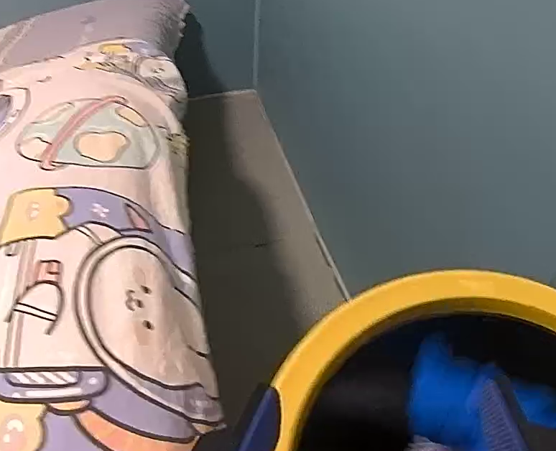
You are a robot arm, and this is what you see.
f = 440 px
**Question:** Tell me the distance between the camera and the cartoon astronaut blanket seen at 19,260.
**Answer:** Approximately 31 centimeters.

**Question:** depth from camera for the spot at pixel 434,335
**Answer:** Approximately 28 centimeters.

**Question:** i need the depth for the spot at pixel 406,138
**Answer:** Approximately 58 centimeters.

**Question:** I want the depth gap: how far behind the spot at pixel 190,360 is the spot at pixel 65,156?
**Answer:** Approximately 10 centimeters.

**Question:** Of the two, the spot at pixel 185,430 and the teal wall seen at 523,79, which is closest to the camera?
**Answer:** The spot at pixel 185,430.

**Question:** Guess how far the spot at pixel 233,243 is from the lens.
**Answer:** Approximately 109 centimeters.

